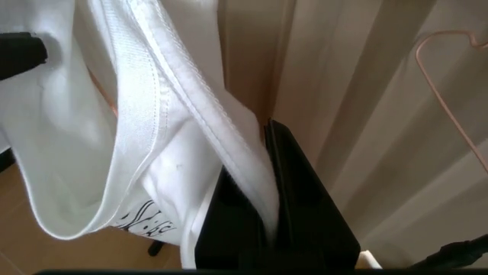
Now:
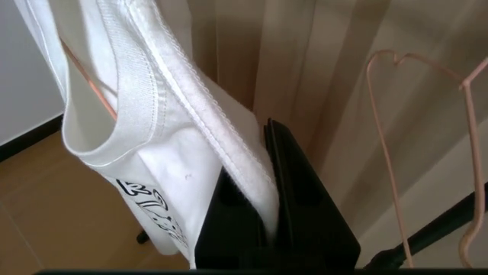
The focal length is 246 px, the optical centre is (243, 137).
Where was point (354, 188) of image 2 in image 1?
[377, 172]
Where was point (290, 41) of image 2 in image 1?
[319, 26]
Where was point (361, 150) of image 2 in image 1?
[388, 135]
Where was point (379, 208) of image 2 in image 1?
[403, 190]
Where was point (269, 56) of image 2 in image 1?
[292, 43]
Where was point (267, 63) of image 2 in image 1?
[289, 51]
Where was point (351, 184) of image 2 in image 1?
[373, 169]
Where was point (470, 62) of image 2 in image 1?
out of view
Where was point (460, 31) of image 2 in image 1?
out of view
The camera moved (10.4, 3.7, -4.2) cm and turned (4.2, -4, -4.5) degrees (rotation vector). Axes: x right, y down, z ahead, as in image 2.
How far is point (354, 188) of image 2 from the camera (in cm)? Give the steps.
Same point in image 1: (377, 172)
Lens distortion: small
Without the rotation = (377, 172) rotated by (-4.2, 4, 4.5) degrees = (398, 204)
Parallax in x = 398 - 354 = 44 px
Pixels from centre = 398 - 243 = 155 px
Depth = (focal length * move right - pixels from centre * move ahead) / parallax = (246 * 10.4 - 155 * (-4.2)) / 44 = (2558.4 - (-651)) / 44 = 3209.4 / 44 = 72.9 cm
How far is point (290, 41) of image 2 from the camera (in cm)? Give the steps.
Same point in image 1: (319, 26)
Lens distortion: small
Without the rotation = (319, 26) rotated by (-4.2, 4, 4.5) degrees = (344, 51)
Parallax in x = 344 - 290 = 54 px
Pixels from centre = 344 - 243 = 101 px
Depth = (focal length * move right - pixels from centre * move ahead) / parallax = (246 * 10.4 - 101 * (-4.2)) / 54 = (2558.4 - (-424.2)) / 54 = 2982.6 / 54 = 55.2 cm
